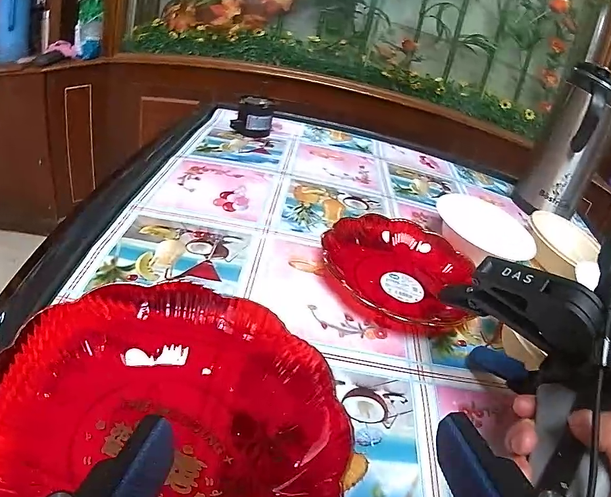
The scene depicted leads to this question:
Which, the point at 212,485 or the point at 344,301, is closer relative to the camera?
the point at 212,485

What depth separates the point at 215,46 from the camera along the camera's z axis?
1270 mm

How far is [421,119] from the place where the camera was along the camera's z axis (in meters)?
1.34

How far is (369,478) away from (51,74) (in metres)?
1.51

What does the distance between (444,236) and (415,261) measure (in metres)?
0.06

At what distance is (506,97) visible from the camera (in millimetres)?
1352

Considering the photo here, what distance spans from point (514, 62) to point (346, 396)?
59.71 inches

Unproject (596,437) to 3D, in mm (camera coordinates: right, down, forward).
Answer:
(127, 76, 128)

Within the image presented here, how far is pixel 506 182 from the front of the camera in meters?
0.76

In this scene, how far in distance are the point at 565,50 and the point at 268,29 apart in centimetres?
111.8

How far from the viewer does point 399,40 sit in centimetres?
127.9

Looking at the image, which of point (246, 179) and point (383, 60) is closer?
point (246, 179)

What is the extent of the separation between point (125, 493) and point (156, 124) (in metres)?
1.50

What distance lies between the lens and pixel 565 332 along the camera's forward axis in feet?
0.55

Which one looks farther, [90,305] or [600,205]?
[600,205]

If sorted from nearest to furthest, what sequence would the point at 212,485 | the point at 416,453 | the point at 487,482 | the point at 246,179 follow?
the point at 487,482, the point at 212,485, the point at 416,453, the point at 246,179

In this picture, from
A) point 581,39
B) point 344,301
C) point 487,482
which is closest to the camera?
point 487,482

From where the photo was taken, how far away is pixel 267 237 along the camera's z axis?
0.40 meters

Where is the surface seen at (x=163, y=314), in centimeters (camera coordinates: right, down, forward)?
(-9.5, 4.2, 25.6)

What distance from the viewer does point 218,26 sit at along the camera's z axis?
1.23 meters

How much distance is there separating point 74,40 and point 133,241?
1.33 meters

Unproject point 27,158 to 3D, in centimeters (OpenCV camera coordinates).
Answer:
(-106.0, -39.0, 127.4)

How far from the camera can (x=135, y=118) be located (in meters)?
1.37
